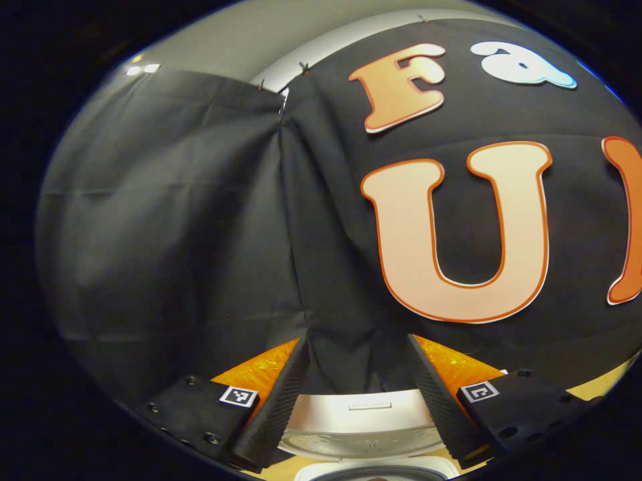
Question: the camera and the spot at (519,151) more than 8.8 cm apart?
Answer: Yes.

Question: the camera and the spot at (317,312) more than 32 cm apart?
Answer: Yes.

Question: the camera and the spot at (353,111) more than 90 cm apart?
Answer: No.

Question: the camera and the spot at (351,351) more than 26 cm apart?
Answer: Yes.

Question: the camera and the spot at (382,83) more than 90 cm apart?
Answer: No.

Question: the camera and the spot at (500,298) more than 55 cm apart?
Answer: No.

